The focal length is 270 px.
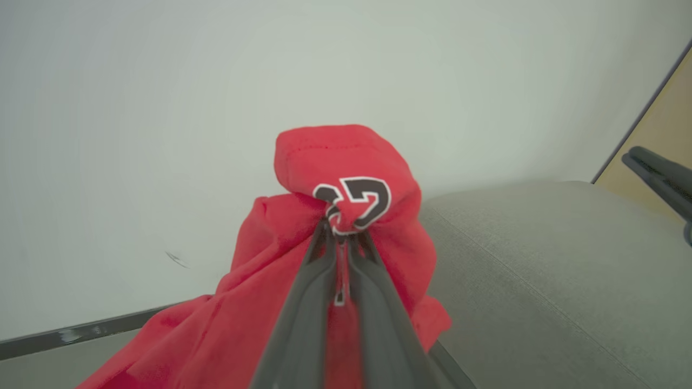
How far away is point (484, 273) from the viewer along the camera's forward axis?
458 millimetres

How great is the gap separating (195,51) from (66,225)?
0.316 m

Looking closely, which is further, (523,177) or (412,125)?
(523,177)

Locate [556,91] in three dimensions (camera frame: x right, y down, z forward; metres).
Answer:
(0.632, -0.284, 0.769)

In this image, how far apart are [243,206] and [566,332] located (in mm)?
549

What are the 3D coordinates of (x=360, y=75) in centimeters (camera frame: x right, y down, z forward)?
(2.7, -19.2, 46.1)

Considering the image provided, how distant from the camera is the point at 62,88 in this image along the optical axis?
28.9 centimetres

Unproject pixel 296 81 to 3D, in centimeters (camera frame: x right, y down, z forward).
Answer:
(-7.7, -16.5, 41.7)

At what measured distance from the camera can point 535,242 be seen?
0.471m

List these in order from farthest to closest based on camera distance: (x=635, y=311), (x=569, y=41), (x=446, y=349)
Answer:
(x=569, y=41) → (x=446, y=349) → (x=635, y=311)

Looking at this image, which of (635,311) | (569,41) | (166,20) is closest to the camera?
(166,20)

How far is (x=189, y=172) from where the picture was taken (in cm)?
41.2

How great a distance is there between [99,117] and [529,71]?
874mm

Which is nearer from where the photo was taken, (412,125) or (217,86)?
(217,86)

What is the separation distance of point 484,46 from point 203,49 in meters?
0.536

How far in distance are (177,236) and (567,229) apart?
0.757m

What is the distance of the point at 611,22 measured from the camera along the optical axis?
2.345 feet

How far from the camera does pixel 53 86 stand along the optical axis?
0.284 meters

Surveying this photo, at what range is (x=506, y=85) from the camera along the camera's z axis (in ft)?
2.133

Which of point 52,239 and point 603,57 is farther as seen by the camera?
point 603,57

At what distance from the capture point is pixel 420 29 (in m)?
0.464

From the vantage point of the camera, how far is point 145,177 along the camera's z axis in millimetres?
385

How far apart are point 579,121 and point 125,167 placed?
1.353 metres
